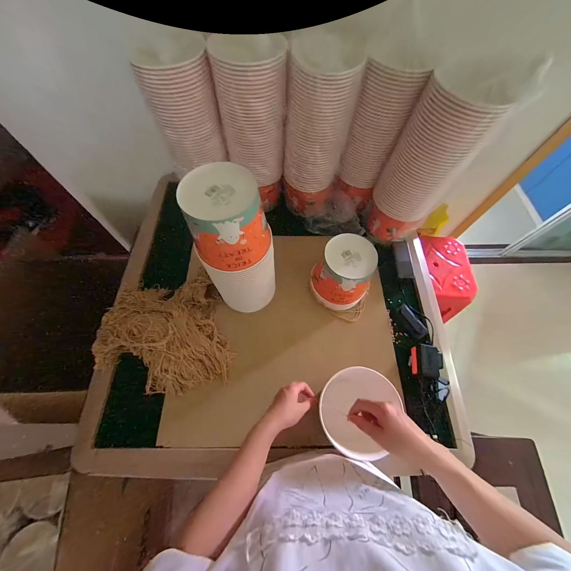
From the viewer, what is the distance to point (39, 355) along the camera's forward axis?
0.73 meters

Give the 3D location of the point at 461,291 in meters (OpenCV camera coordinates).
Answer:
(0.688, 0.022, 0.946)

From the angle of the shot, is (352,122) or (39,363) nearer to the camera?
(352,122)

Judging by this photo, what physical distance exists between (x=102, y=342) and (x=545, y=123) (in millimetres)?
1663

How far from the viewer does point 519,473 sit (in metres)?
0.81

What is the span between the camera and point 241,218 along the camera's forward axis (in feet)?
1.25

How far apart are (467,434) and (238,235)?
0.70m

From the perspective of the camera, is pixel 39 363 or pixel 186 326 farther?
pixel 39 363

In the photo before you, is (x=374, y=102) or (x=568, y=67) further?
(x=568, y=67)

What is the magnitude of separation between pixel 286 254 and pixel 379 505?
58.5cm

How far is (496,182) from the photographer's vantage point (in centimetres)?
114.4

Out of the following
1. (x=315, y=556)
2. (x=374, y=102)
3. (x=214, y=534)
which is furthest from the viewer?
(x=374, y=102)

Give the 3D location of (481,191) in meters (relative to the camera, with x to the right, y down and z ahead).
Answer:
(0.982, -0.469, 1.210)

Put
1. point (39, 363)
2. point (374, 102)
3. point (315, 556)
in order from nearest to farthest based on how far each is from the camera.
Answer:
point (315, 556) < point (374, 102) < point (39, 363)

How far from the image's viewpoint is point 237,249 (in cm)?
42.7

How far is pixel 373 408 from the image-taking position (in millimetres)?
388

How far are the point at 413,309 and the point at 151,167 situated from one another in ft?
4.47

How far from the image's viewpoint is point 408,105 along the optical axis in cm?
53.7

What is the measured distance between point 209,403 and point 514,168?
4.969 ft

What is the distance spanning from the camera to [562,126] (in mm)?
899

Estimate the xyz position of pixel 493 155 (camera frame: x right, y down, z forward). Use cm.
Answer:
(95.0, -59.3, 110.2)

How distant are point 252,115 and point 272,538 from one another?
0.73m

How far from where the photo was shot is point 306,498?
32.1 cm
